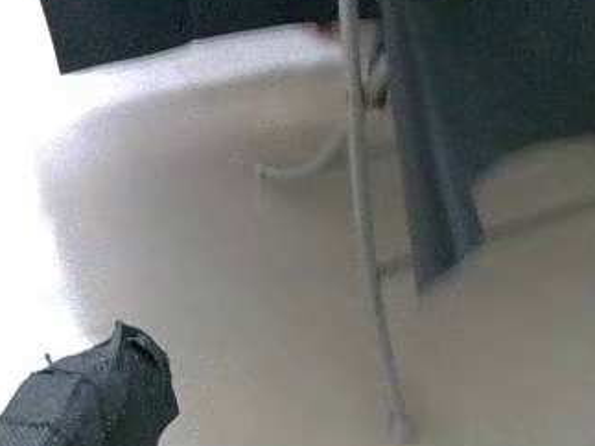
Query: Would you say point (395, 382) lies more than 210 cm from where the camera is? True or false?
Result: false
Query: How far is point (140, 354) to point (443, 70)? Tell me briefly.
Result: About 27.3 cm, straight-line.
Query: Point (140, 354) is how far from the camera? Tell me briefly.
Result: 9.3 cm from the camera.
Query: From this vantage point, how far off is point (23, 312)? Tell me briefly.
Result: Maybe 101.3 cm.
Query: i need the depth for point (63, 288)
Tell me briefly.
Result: Maybe 104.7 cm.
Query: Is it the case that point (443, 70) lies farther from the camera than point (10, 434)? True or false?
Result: true
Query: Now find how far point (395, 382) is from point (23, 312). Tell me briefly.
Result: 50.0 cm
